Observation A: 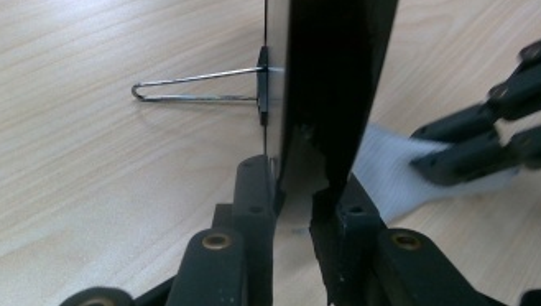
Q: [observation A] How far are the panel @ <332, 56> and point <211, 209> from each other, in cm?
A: 14.1 centimetres
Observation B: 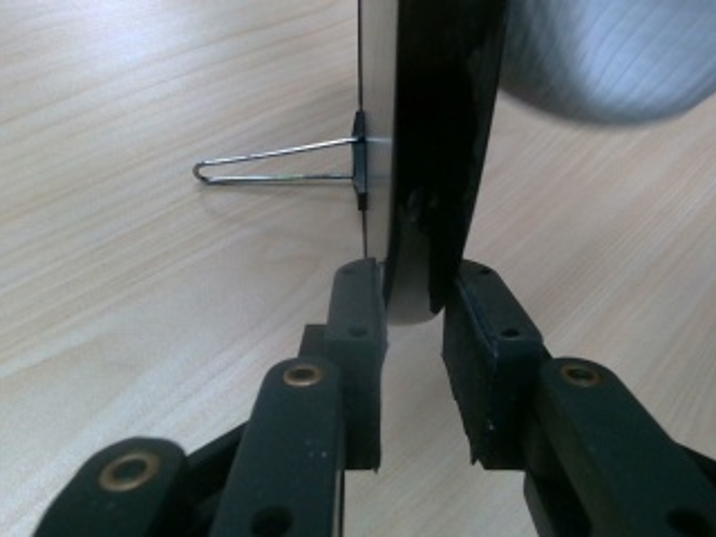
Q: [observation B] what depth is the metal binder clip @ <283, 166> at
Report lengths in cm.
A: 22.9 centimetres
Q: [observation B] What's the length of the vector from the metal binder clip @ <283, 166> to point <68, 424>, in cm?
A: 13.5 centimetres
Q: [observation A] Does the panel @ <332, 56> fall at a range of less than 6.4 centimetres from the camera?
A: yes
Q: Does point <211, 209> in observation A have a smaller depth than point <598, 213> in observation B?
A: yes
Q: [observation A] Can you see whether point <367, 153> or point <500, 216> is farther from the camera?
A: point <500, 216>
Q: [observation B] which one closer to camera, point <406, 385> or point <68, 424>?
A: point <68, 424>
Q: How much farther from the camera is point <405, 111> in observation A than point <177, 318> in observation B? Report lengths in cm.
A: 5.5 centimetres
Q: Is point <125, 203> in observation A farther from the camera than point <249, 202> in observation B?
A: no
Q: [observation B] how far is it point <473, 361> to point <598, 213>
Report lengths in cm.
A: 21.2 centimetres
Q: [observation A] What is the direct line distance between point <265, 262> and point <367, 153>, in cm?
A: 11.9 centimetres
